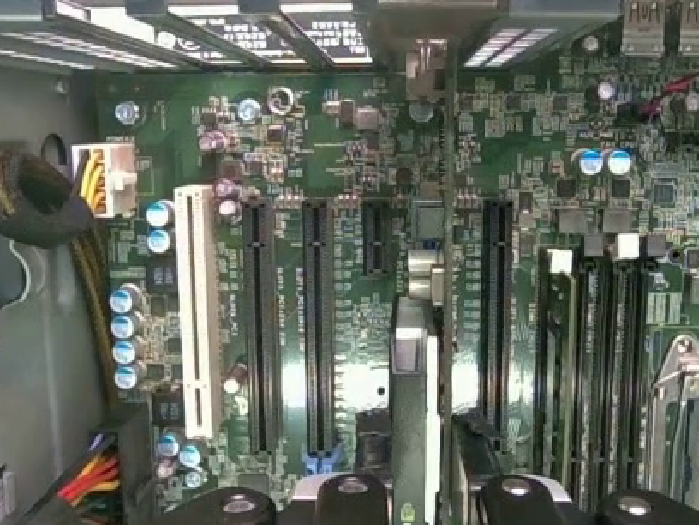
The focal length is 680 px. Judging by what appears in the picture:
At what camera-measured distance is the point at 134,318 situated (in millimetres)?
241

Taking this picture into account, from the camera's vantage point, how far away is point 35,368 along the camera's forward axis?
8.39 inches

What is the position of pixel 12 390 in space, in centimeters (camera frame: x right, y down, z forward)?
(-9.7, 3.7, 20.2)

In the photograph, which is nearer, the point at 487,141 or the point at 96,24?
the point at 96,24

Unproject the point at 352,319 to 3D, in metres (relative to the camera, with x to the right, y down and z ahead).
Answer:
(0.001, 0.020, 0.240)

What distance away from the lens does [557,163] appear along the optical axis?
0.733ft

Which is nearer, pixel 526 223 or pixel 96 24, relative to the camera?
pixel 96 24

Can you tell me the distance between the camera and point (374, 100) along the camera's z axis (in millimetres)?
226

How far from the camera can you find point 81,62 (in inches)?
7.81

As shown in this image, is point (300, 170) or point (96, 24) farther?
point (300, 170)

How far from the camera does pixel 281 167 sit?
23.1cm

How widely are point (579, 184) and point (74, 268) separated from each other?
0.572ft

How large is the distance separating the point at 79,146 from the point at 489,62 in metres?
0.128

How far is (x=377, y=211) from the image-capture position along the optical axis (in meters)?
0.230

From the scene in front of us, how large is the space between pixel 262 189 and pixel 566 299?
0.111 metres

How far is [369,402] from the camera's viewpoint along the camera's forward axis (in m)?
0.244

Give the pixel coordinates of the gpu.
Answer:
[415,438]

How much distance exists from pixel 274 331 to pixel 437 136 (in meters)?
0.089

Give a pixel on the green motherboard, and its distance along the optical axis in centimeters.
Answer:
(530, 182), 22.6 centimeters
